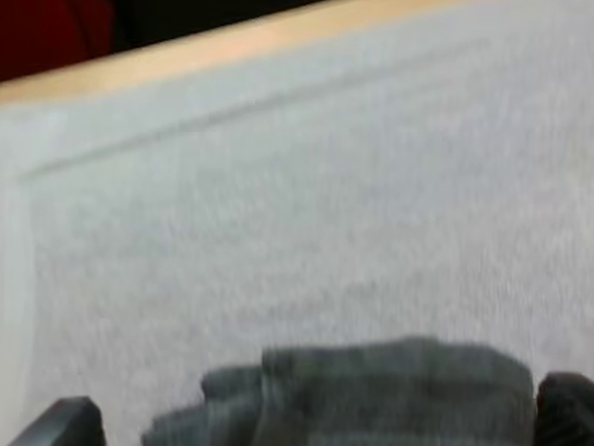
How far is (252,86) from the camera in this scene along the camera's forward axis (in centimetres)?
57.2

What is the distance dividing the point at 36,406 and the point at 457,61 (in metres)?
0.32

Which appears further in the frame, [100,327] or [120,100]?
[120,100]

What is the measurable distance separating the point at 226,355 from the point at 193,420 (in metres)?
0.04

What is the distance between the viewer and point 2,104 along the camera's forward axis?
658 millimetres

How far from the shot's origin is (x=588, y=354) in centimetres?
38.2

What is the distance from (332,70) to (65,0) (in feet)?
2.16

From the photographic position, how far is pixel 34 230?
1.694 ft

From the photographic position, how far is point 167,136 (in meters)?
0.55

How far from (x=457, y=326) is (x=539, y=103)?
0.17m

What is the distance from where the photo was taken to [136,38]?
1179 millimetres

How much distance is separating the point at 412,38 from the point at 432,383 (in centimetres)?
28.5

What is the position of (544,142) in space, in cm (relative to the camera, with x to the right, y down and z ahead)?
(13.3, -4.3, 48.1)

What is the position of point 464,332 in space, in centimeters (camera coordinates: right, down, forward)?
(7.6, 4.9, 40.1)

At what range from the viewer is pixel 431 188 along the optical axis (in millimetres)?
471

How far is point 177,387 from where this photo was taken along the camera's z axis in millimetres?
406

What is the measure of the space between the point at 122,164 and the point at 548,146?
249 mm

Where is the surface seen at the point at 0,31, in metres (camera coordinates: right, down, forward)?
(-0.382, -0.248, 1.139)

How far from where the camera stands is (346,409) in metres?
0.36
